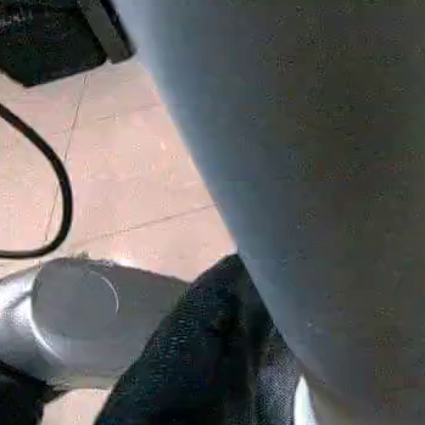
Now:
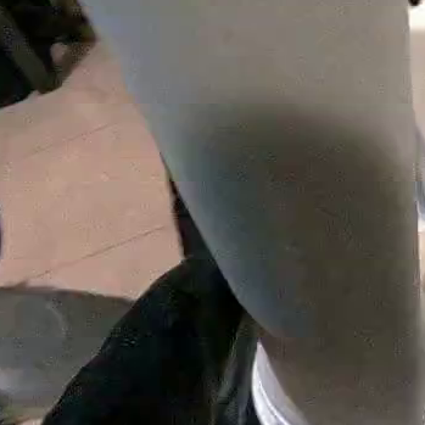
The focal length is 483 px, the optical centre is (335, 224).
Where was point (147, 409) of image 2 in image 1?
on the gripper
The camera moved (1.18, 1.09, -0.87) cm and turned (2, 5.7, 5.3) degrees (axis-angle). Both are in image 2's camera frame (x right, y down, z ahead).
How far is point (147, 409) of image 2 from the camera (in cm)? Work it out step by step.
Same point in image 1: it moves with the camera, so can't triangulate
Estimated depth: about 6.2 cm
